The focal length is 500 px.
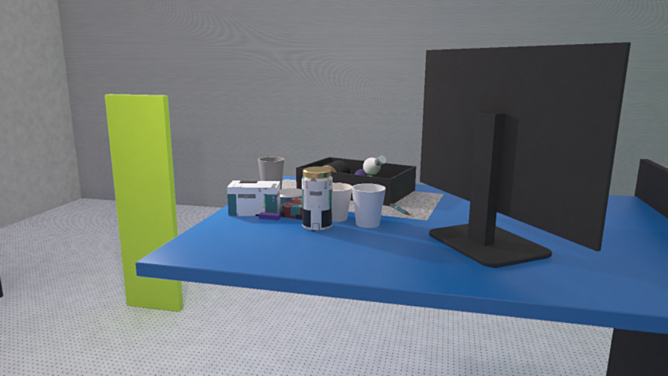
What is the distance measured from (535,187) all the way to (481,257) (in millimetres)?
167

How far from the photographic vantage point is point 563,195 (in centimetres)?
85.7

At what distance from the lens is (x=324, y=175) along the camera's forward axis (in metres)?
1.104

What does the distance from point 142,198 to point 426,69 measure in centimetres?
178.3

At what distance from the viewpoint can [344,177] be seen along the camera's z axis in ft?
4.555

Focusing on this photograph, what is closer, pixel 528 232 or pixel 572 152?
pixel 572 152

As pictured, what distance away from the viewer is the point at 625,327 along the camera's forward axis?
77.7 cm

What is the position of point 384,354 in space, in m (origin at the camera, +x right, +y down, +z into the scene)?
(0.227, 0.750, 2.234)

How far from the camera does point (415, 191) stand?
1.499 meters

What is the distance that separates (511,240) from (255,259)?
1.764 feet

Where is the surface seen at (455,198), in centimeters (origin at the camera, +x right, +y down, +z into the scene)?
(34.8, 2.9, 142.6)

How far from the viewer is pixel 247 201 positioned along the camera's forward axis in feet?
4.053

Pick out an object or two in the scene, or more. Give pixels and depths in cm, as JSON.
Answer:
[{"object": "jar", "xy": [317, 198], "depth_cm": 110.9}, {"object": "box", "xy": [253, 198], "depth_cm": 123.3}, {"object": "cup", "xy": [367, 204], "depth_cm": 114.0}, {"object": "bulb", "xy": [373, 165], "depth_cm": 146.1}]

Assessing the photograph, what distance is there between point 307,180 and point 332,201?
81mm

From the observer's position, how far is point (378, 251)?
1015 millimetres

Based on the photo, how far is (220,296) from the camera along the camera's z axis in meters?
2.781

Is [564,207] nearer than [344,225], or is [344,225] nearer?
[564,207]

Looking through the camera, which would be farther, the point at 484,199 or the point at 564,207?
the point at 484,199
